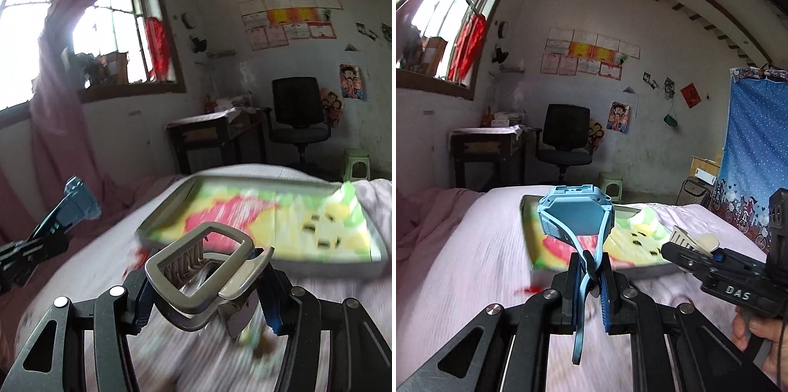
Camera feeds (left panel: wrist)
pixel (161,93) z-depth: 113.7 cm.
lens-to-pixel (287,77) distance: 157.1 cm.
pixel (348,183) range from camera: 31.6 cm.
